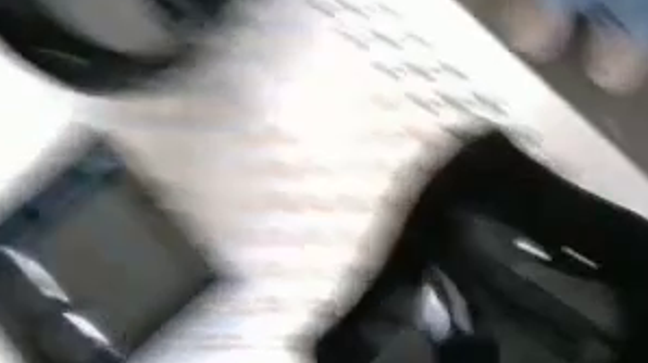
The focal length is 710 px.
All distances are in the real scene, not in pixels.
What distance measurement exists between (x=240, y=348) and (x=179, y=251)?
3.6 cm

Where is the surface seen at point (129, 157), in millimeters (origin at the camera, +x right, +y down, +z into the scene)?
(-63, -7, 243)

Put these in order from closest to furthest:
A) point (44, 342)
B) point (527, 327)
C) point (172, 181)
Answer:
point (527, 327) → point (44, 342) → point (172, 181)

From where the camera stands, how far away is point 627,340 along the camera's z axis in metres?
0.178

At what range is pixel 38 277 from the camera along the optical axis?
0.228 m

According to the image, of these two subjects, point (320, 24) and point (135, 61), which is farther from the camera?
point (320, 24)

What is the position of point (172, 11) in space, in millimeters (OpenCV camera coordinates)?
(-44, -50, 221)

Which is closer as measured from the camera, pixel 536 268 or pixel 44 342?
pixel 536 268

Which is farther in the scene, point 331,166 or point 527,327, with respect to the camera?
point 331,166

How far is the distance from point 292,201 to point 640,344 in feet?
0.380

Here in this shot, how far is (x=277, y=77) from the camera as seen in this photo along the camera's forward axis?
244 millimetres

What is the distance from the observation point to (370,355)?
0.622 feet

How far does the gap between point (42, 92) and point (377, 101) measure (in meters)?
0.113

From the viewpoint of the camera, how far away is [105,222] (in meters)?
0.230

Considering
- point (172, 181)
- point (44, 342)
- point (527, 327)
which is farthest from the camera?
point (172, 181)

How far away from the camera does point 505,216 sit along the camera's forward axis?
0.627 feet

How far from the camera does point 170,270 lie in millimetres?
218

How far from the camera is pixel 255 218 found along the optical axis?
23.4 centimetres

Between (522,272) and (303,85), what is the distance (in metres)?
0.099

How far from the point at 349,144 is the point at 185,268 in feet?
0.214

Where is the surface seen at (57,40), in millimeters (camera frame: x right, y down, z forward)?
(-78, -41, 224)

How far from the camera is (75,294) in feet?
0.725

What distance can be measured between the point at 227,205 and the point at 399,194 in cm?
5.6
